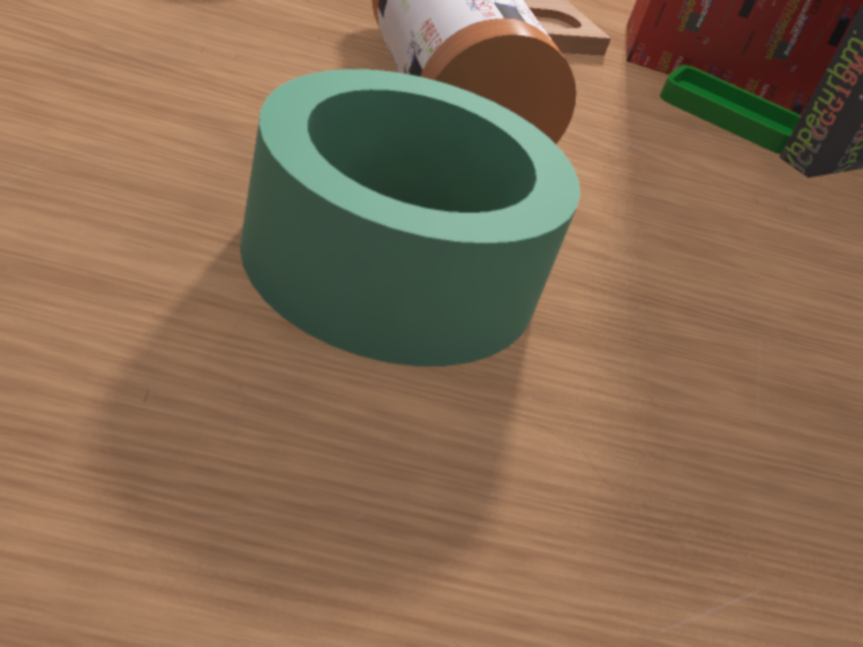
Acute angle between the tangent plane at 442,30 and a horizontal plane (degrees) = 51
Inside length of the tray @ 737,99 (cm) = 7.1
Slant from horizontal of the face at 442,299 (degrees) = 90
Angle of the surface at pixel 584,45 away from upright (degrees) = 0
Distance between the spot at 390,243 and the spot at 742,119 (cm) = 30.9
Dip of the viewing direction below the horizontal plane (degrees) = 37
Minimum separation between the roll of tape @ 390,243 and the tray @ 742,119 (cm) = 20.4
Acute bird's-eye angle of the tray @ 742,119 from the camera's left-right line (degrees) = 31
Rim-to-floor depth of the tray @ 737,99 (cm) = 0.8
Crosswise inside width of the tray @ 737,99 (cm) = 3.2
